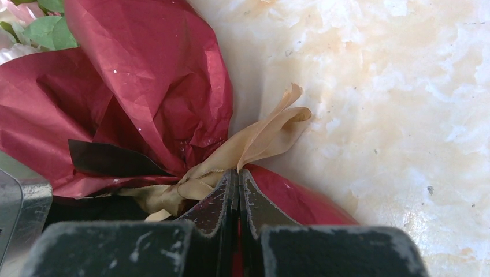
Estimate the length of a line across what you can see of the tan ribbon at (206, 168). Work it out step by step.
Real size: about 14.6 cm
Endpoints: (143, 208), (305, 107)
Apparent size = sqrt((305 - 143)^2 + (208 - 107)^2) = 191 px
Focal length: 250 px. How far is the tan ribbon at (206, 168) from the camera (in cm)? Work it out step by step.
Distance = focal length * real size / apparent size = 250 * 14.6 / 191 = 19.1 cm
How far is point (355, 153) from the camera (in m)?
0.198
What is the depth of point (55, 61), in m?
0.203
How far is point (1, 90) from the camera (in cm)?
18.5
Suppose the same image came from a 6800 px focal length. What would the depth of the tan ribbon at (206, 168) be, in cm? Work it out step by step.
Distance = focal length * real size / apparent size = 6800 * 14.6 / 191 = 519.8 cm
